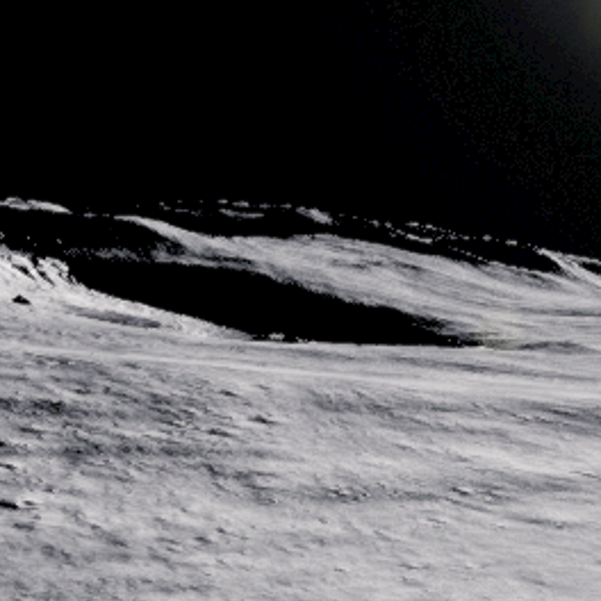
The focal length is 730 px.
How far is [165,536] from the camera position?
51.5ft

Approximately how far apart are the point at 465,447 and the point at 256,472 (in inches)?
369

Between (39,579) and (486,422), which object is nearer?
(39,579)

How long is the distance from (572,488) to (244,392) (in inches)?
739

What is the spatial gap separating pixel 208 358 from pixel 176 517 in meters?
50.0

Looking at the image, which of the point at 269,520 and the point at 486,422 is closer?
the point at 269,520

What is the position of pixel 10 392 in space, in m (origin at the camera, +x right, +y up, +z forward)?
(-11.60, -4.15, 32.15)

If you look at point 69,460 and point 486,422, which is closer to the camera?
point 69,460

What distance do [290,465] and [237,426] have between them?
638 cm

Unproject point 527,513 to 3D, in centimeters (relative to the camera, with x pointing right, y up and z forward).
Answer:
(577, -543, 1743)

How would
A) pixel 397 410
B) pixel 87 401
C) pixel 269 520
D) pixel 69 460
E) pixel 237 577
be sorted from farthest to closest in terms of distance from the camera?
pixel 397 410
pixel 87 401
pixel 69 460
pixel 269 520
pixel 237 577

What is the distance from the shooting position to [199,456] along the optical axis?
78.1 feet

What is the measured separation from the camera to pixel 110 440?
25537mm

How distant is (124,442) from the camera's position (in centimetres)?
2529

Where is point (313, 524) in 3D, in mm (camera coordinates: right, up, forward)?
(258, -5224, 16432)

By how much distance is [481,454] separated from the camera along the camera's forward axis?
85.6 feet

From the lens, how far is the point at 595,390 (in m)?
60.4

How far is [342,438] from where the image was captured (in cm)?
2783

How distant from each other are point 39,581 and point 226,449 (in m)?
12.2

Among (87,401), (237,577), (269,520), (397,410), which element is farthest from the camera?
(397,410)

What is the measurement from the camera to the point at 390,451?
2579 cm

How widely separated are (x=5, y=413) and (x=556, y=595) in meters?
23.0

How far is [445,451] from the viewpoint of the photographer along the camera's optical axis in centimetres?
2622
